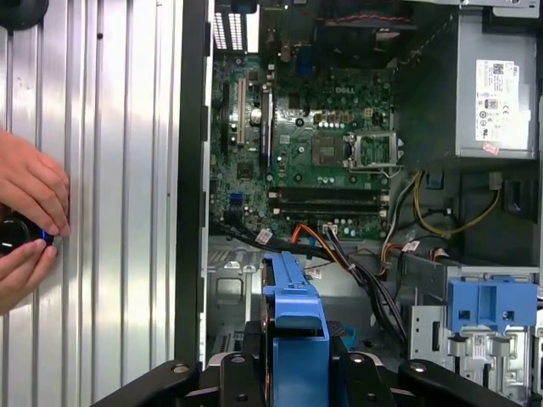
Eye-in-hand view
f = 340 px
Find which of the surface at (283, 277) and the surface at (496, 389) lies farther from the camera. -> the surface at (496, 389)
Camera-to-surface at (217, 313) range (centimeters)? Roughly is fine. -> 46 centimetres
how far apart the surface at (217, 313) and the surface at (496, 389)
Measure in centimeters. Roughly is fine. -> 32 centimetres
What's the camera's distance to the surface at (67, 174) (centimeters)? Roughly is fine. -> 46 centimetres
Given the surface at (184, 91) and the surface at (221, 125), return the one farther from the camera. -> the surface at (221, 125)
is the surface at (26, 106) closer than 80 centimetres to the camera -> yes
